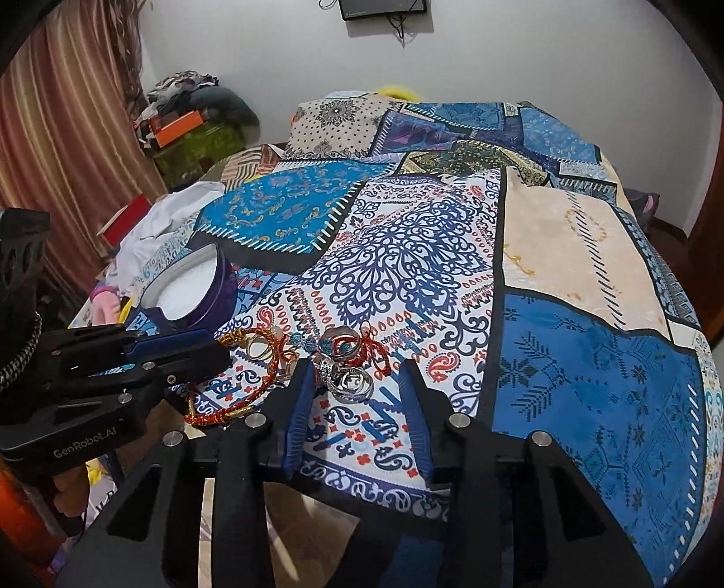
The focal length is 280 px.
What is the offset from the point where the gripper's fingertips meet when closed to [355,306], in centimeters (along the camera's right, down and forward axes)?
(0.1, -3.2, 3.1)

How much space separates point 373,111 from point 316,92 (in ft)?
3.362

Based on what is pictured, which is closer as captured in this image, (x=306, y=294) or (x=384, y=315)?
(x=384, y=315)

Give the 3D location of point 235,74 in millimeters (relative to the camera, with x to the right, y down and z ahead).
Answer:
(-731, -1392, 1195)

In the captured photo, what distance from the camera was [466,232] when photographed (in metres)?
0.189

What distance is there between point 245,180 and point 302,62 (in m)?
0.882

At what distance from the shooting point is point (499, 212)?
0.676ft

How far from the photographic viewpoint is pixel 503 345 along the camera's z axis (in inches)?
4.93

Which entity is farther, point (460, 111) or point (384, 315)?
point (460, 111)

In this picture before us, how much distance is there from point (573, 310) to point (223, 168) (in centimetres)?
126.4

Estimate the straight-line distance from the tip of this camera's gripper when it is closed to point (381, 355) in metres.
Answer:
0.018

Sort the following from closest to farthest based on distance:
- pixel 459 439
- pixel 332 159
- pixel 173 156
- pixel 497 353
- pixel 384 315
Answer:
1. pixel 459 439
2. pixel 497 353
3. pixel 384 315
4. pixel 332 159
5. pixel 173 156

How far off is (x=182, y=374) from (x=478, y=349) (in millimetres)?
149

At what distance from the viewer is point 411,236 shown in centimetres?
18.3

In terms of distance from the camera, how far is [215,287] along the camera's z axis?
211 mm

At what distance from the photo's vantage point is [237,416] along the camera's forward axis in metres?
0.117

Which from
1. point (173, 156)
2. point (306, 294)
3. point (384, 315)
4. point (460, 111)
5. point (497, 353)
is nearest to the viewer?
point (497, 353)

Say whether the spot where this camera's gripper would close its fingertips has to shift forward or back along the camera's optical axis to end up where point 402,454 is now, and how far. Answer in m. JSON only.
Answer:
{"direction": "back", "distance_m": 0.037}

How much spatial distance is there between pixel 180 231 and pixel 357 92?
641mm

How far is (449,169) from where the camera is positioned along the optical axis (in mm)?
364

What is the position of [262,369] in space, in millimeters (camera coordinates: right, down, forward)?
(-49, 38, 142)

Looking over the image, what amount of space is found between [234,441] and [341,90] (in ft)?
5.324

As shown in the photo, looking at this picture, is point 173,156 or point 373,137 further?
point 173,156

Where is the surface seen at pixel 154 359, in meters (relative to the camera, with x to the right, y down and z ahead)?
(-0.101, 0.031, 0.114)

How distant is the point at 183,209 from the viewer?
30.04 inches

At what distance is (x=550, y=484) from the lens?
0.045 meters

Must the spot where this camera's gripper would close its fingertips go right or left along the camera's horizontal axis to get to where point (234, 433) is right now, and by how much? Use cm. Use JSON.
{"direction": "left", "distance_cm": 3.5}
